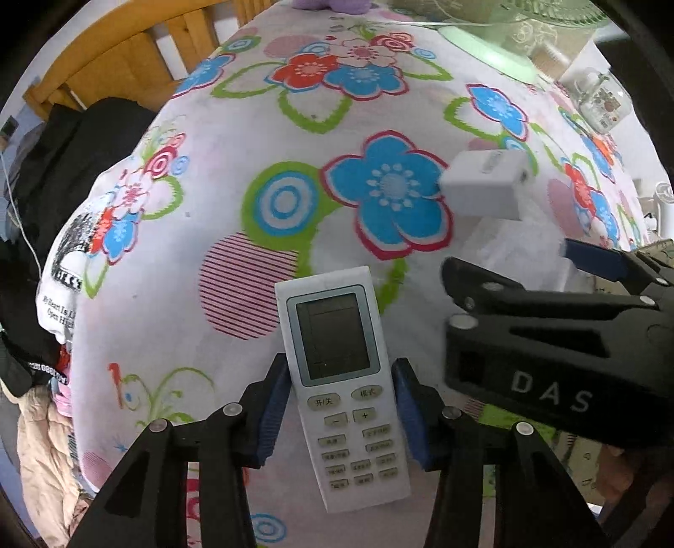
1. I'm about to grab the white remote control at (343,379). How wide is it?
4.2 centimetres
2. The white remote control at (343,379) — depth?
10.7 centimetres
